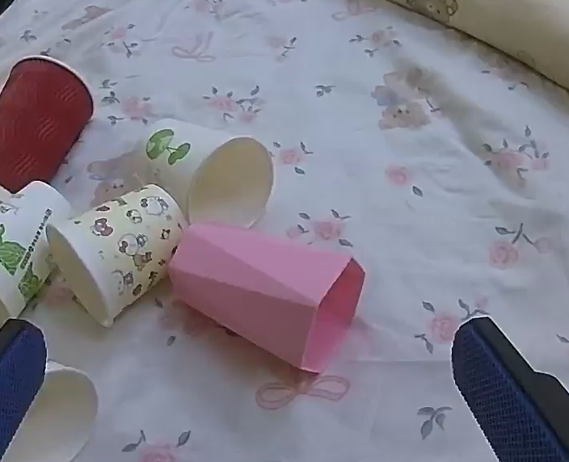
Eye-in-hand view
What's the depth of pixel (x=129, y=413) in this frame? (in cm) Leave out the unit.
26.1
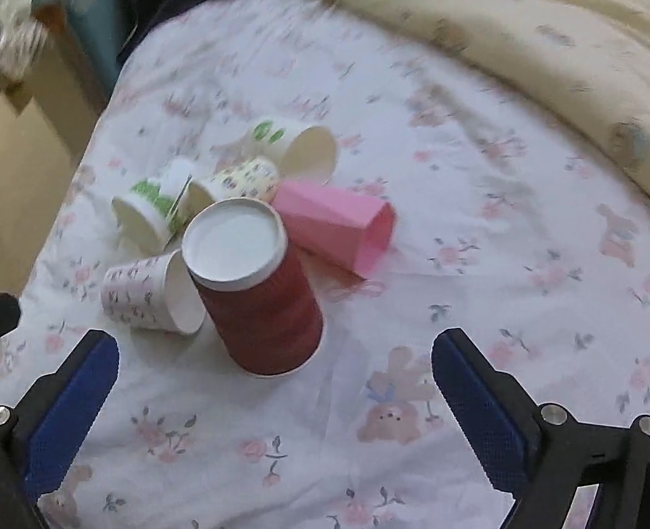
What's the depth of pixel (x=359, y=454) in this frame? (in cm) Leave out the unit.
25.4
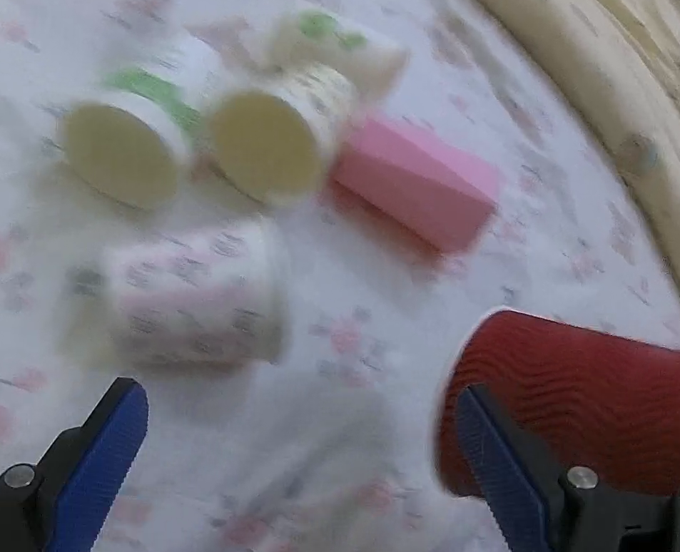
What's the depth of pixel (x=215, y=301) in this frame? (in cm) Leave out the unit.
16.7
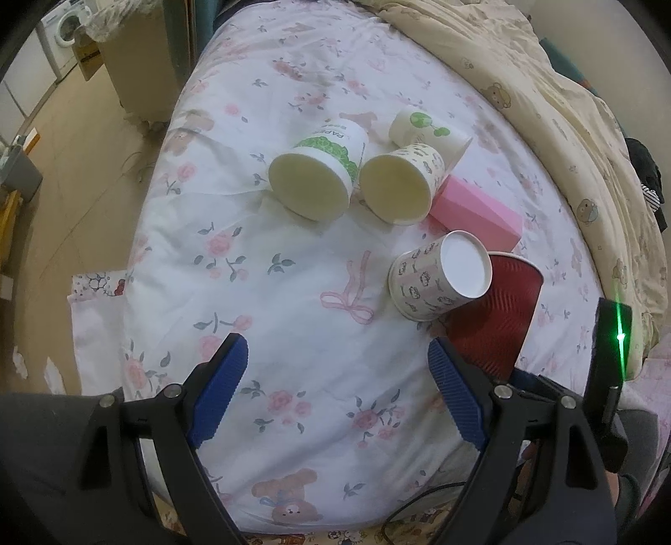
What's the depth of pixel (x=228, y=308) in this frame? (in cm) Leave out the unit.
18.3
